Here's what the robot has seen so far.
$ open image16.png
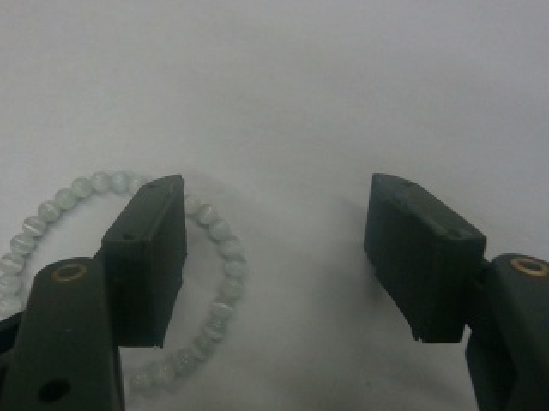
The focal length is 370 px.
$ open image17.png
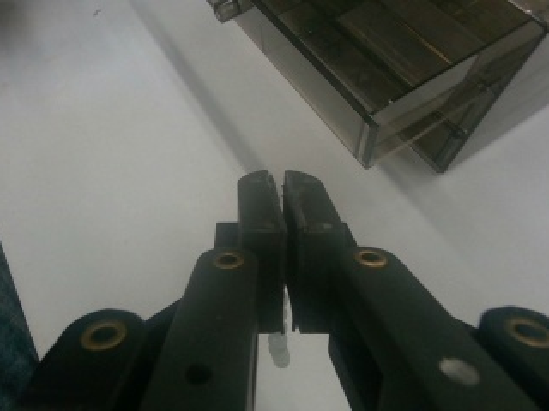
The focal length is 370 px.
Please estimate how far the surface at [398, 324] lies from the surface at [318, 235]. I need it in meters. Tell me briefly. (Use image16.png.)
Close to 0.034 metres.
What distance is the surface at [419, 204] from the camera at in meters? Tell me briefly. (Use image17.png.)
Depth: 0.218 metres.
